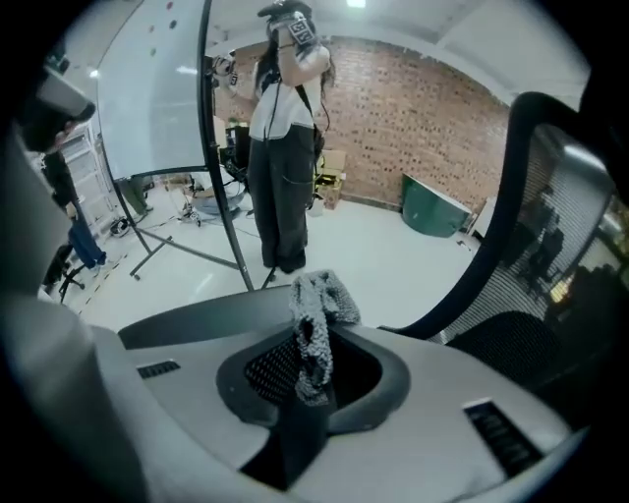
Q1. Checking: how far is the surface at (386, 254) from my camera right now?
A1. 4.5 ft

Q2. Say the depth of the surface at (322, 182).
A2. 6.1 ft

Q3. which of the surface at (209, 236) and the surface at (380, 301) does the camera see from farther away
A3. the surface at (209, 236)

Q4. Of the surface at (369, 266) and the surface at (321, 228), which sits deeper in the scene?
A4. the surface at (321, 228)

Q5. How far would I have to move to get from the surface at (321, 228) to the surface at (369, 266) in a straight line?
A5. 2.2 ft

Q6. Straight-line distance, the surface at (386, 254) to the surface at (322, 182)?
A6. 4.0 ft

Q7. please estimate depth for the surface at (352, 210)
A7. 6.6 ft

